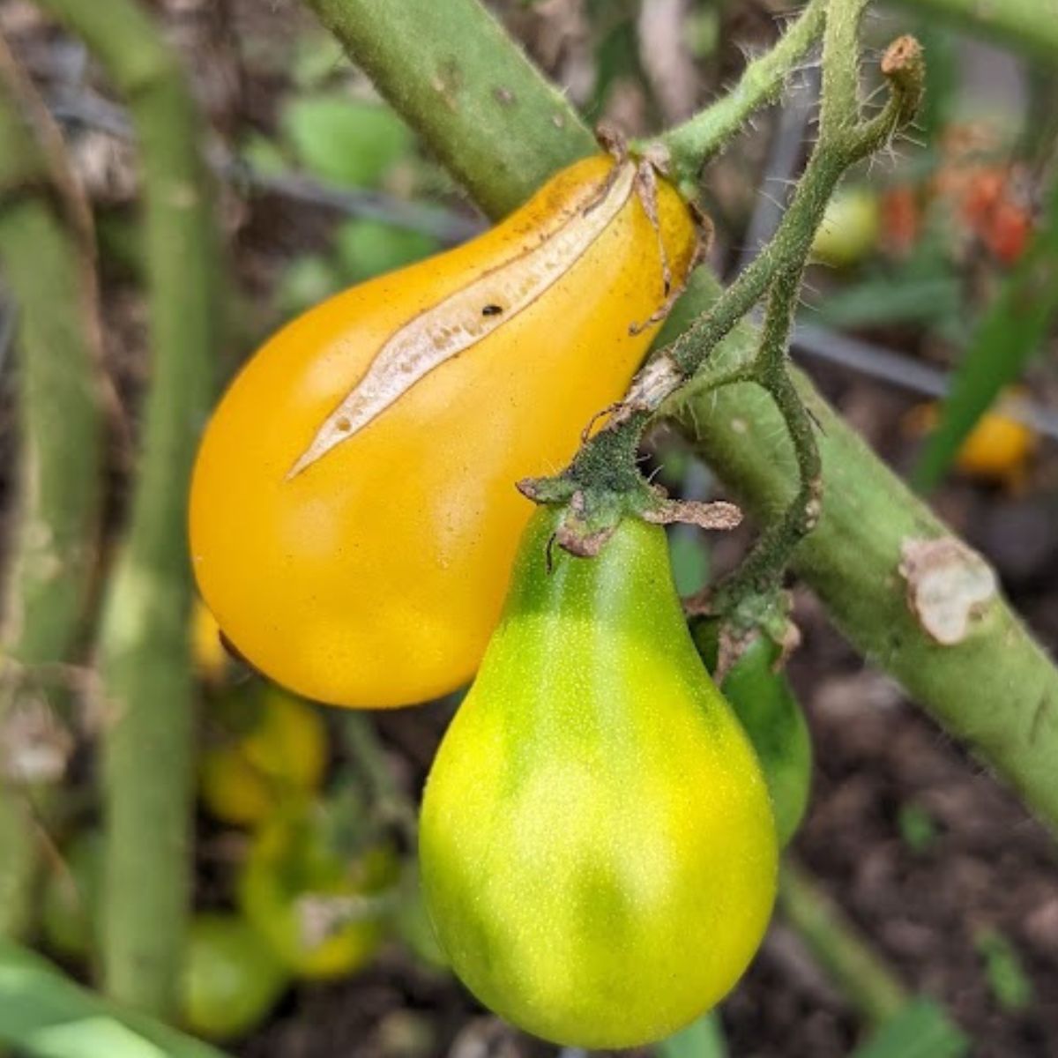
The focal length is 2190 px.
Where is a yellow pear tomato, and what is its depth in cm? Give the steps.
Pixel: (423, 440)
Endpoints: (242, 651), (639, 174)
Span in the image = √((639 − 242)² + (651 − 174)²) = 621 px
Actual span ≈ 4.8 cm
Distance from the camera = focal length × actual span ÷ span in the image = 2190 × 4.8 ÷ 621 = 16.9 cm
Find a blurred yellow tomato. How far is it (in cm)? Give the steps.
Pixel: (318, 890)
Endpoints: (289, 806), (348, 973)
Span in the image = √((348 − 289)² + (973 − 806)²) = 177 px
Actual span ≈ 2.6 cm
Distance from the camera = focal length × actual span ÷ span in the image = 2190 × 2.6 ÷ 177 = 32.2 cm
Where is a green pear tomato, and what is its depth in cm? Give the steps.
Pixel: (598, 808)
Endpoints: (547, 511), (607, 1044)
Span in the image = √((607 − 547)² + (1044 − 511)²) = 536 px
Actual span ≈ 3.9 cm
Distance from the camera = focal length × actual span ÷ span in the image = 2190 × 3.9 ÷ 536 = 15.9 cm
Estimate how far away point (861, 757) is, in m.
0.382
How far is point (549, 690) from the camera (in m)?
0.161
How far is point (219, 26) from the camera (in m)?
0.349
